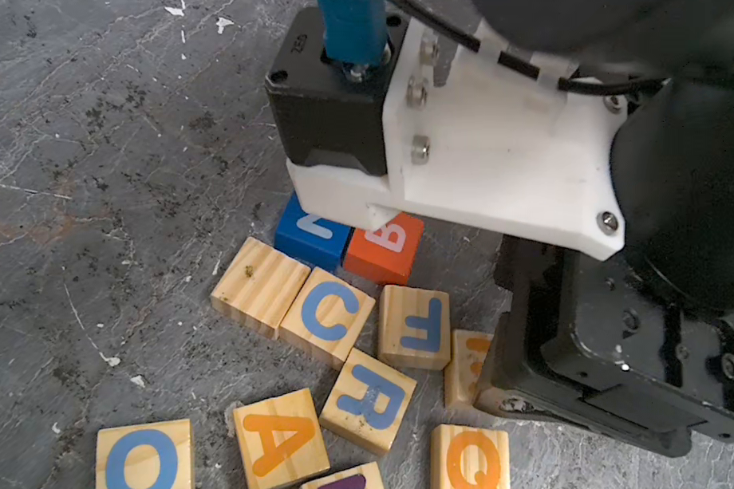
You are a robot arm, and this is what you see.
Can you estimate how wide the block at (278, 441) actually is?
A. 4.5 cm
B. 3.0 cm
B
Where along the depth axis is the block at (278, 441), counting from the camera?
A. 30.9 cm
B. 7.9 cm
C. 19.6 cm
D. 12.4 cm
C
